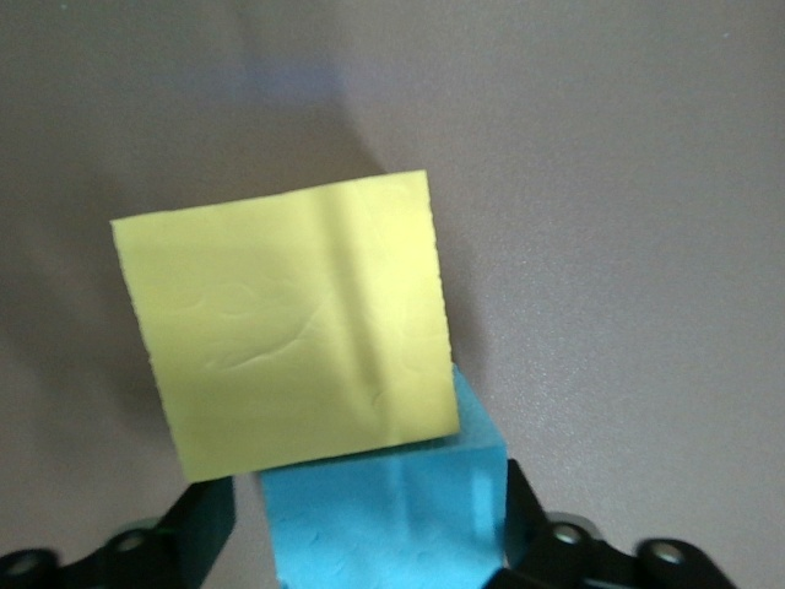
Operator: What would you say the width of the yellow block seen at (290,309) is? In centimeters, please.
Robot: 6.3 centimeters
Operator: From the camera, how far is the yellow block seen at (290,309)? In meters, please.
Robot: 0.100 meters
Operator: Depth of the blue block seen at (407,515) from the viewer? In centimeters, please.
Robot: 11.6 centimeters
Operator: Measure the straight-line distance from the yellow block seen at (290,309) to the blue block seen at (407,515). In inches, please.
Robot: 2.3 inches
